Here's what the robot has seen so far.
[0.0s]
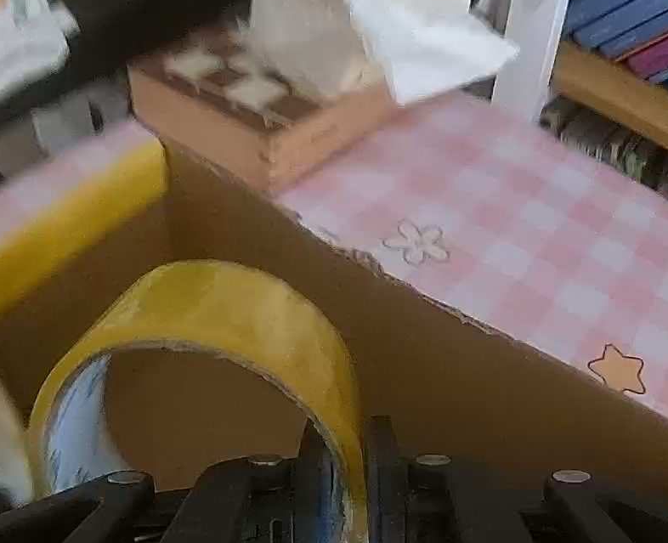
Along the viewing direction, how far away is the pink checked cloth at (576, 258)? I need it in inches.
15.0 in

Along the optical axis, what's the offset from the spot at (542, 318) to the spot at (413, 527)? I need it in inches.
-10.0 in

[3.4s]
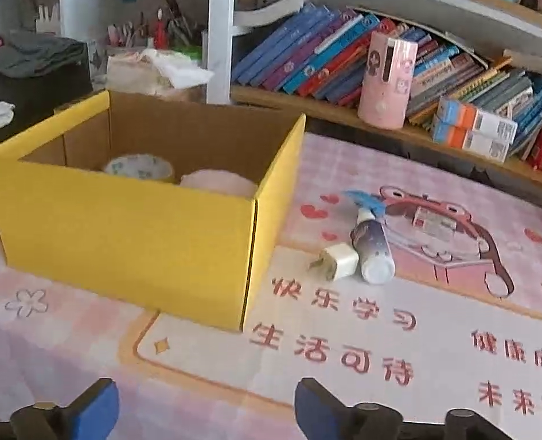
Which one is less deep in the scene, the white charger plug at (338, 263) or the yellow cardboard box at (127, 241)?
the yellow cardboard box

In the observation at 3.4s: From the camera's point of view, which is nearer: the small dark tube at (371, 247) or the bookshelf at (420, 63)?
the small dark tube

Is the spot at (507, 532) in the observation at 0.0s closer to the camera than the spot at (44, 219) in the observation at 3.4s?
yes

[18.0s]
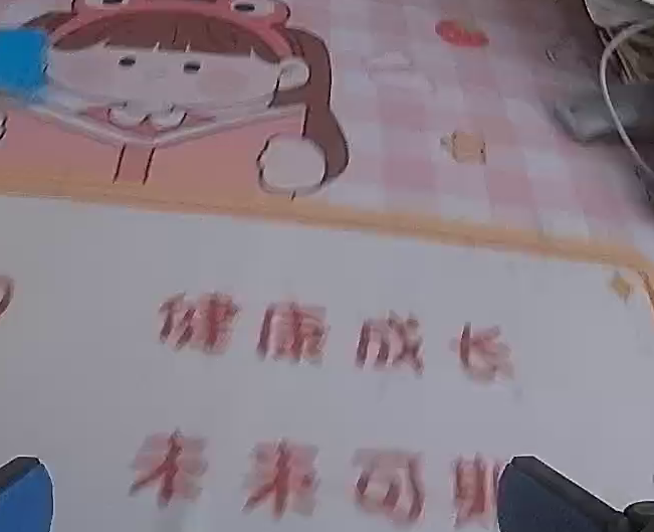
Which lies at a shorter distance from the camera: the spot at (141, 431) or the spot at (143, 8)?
the spot at (141, 431)

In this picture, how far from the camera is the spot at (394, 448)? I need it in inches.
10.1 in

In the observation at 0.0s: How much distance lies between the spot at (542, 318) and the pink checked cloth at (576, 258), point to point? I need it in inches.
2.4 in

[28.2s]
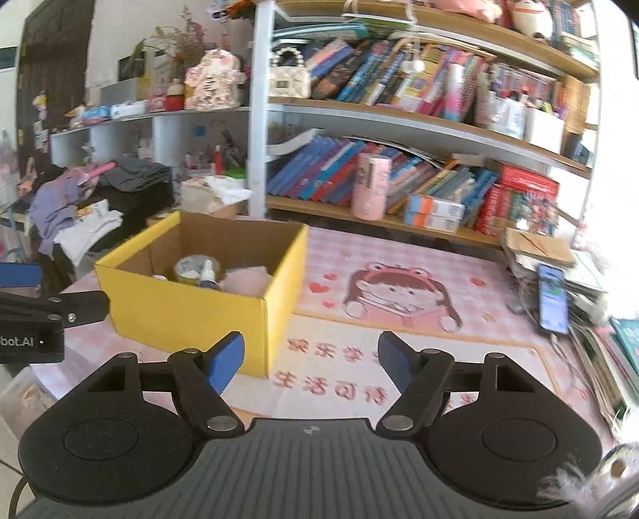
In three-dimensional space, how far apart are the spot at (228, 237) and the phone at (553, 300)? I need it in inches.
25.0 in

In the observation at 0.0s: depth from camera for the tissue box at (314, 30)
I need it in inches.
14.1 in

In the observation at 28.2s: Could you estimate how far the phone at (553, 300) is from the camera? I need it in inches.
17.4 in

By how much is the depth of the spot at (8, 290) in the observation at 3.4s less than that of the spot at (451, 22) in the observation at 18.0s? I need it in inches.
6.8 in

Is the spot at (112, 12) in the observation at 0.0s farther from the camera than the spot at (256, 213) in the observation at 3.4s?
yes

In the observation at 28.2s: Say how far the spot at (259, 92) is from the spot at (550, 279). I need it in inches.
31.8 in

